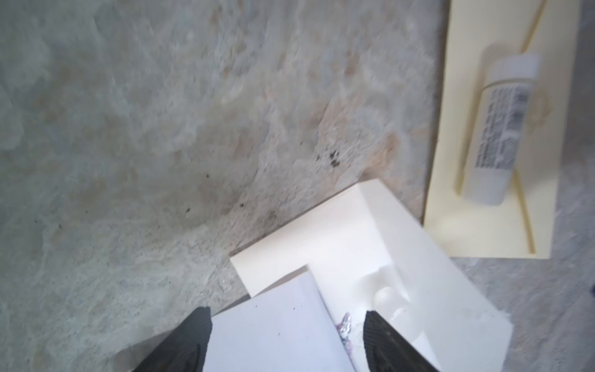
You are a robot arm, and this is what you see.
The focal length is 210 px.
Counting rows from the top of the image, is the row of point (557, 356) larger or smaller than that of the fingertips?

Larger.

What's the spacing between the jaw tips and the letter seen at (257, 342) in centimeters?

9 cm.

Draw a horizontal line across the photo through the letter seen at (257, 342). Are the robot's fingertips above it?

Yes.

